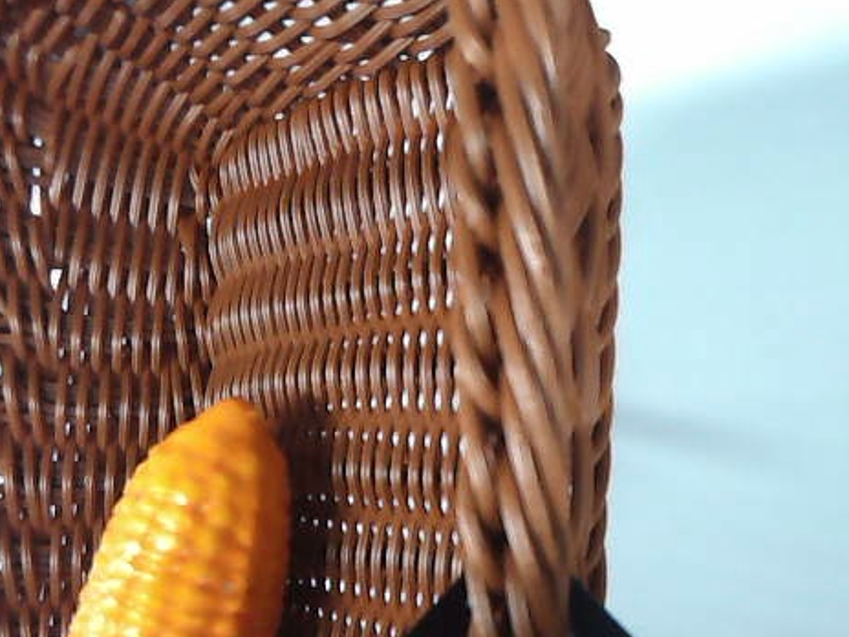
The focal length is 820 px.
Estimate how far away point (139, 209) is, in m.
0.230
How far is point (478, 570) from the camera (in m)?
0.101
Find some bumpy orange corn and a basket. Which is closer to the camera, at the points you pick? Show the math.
Bumpy orange corn: pixel (174, 586), depth ≈ 16.8 cm
Basket: pixel (357, 304), depth ≈ 19.8 cm
Compare the depths: 16.8 < 19.8
Closer to the camera: bumpy orange corn
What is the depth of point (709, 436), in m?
0.306
